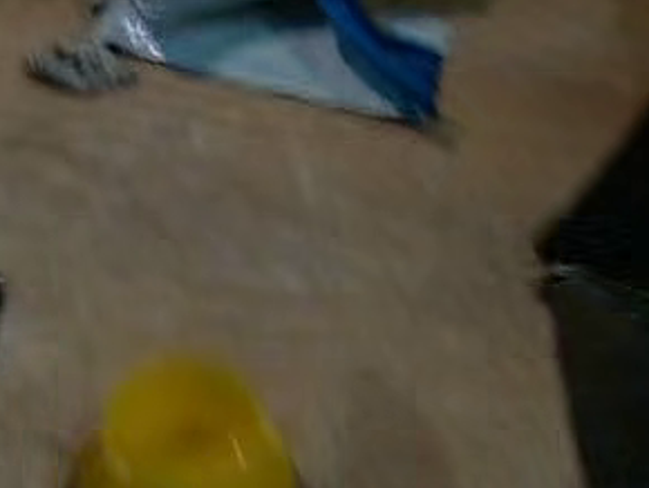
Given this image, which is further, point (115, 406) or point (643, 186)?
point (643, 186)

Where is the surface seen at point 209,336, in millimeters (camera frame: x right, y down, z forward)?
(-18, 15, 145)

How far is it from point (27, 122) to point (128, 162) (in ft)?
0.088

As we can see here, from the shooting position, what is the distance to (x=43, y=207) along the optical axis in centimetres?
16.7

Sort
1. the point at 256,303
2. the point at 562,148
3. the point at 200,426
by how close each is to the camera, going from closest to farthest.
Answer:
1. the point at 200,426
2. the point at 256,303
3. the point at 562,148

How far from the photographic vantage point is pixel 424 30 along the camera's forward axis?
0.707 feet

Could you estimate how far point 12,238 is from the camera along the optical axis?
16.0 cm

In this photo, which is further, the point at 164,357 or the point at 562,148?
the point at 562,148

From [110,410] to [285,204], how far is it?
5.9 cm

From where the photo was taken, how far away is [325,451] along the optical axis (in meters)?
0.129

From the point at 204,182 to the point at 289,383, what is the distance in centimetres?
5.1

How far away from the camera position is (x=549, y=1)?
0.741 ft

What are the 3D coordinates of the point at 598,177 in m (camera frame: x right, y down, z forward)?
(0.050, -0.012, 0.174)

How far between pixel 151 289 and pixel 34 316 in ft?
0.065

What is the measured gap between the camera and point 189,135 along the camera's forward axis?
0.604 feet

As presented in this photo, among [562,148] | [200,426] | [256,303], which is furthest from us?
[562,148]

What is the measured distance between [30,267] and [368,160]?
0.068m

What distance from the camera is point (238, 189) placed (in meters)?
0.172

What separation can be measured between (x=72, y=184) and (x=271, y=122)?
4.3 centimetres

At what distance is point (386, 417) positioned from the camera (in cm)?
13.5

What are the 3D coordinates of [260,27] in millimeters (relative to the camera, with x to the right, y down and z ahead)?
(-15, -51, 210)

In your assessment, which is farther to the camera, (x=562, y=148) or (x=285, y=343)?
(x=562, y=148)

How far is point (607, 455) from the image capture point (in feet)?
0.317
